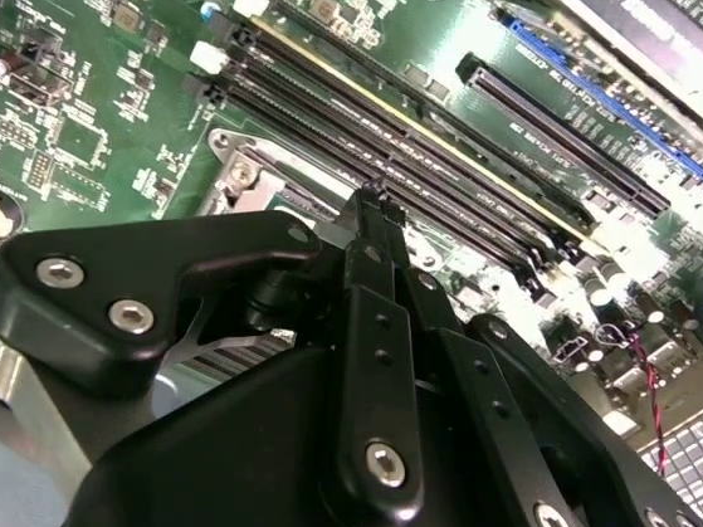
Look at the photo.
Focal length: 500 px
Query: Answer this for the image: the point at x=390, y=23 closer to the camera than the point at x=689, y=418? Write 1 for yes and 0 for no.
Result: 1
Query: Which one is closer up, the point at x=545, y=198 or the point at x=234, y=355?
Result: point at x=545, y=198
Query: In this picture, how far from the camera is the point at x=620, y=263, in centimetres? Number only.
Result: 20.6
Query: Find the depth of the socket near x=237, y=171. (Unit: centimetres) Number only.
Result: 17.9
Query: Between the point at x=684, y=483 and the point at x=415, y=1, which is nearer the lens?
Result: point at x=415, y=1
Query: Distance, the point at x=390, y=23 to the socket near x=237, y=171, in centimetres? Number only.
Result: 7.3
